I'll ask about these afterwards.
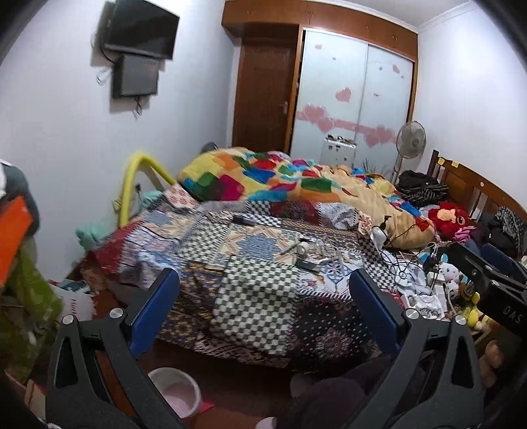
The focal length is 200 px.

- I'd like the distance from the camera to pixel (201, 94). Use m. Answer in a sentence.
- I'd estimate 1.93 m.
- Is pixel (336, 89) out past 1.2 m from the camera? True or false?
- True.
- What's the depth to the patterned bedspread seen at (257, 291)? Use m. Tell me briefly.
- Roughly 0.48 m from the viewpoint.
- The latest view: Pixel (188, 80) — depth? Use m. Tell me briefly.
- Somewhere near 1.60 m.
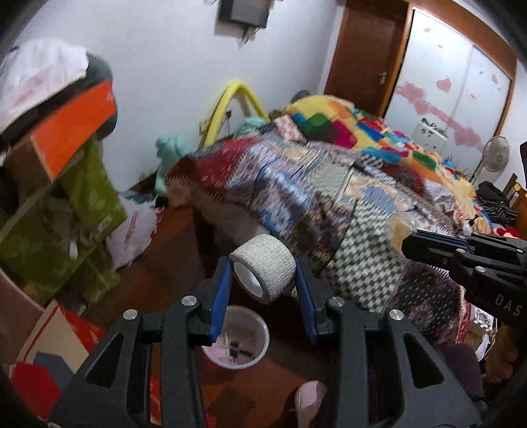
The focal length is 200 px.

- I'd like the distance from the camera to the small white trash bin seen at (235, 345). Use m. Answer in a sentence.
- I'd say 0.57 m.
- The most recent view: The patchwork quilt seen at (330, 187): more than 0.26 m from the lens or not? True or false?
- True.
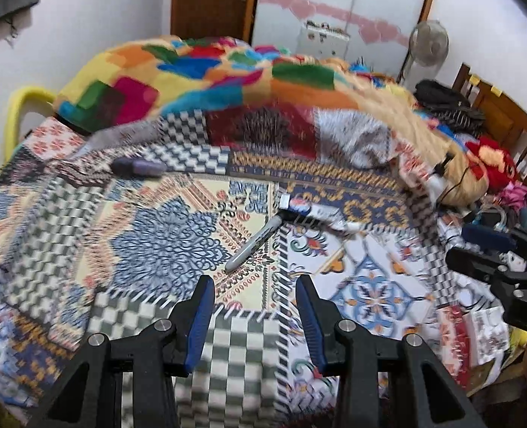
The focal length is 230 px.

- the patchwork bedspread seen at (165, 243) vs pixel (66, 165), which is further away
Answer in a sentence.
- Pixel (66, 165) is deeper.
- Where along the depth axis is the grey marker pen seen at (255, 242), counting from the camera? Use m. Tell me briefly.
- Maybe 0.24 m.
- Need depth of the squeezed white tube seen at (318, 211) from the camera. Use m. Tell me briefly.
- Approximately 0.27 m.
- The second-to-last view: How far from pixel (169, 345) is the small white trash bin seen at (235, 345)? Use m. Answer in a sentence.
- It comes to 0.66 m.
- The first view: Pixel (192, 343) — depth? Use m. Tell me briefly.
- Roughly 0.44 m from the viewpoint.
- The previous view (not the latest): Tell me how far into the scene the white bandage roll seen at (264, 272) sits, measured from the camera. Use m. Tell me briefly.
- Approximately 0.10 m.
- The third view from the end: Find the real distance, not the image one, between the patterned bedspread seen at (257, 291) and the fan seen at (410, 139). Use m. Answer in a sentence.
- It comes to 2.10 m.
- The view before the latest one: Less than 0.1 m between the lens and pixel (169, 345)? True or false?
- True.
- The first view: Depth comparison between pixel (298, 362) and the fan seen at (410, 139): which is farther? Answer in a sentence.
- The fan seen at (410, 139) is further away.
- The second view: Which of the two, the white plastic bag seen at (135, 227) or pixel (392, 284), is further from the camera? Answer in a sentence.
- That's the white plastic bag seen at (135, 227).
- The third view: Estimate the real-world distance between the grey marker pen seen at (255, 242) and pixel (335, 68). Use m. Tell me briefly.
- 1.03 m or so.
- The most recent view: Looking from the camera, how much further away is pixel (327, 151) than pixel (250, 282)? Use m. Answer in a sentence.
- I'd say 0.20 m.
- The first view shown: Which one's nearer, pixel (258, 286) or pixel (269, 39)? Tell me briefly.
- Pixel (258, 286), by the look of it.
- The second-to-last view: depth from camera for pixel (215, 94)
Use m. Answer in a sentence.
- Pixel (215, 94) sits about 1.15 m away.
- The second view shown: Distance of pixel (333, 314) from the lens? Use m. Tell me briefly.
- Somewhere near 0.07 m.
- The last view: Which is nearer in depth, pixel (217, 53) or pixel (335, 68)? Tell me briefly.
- Pixel (217, 53), by the look of it.
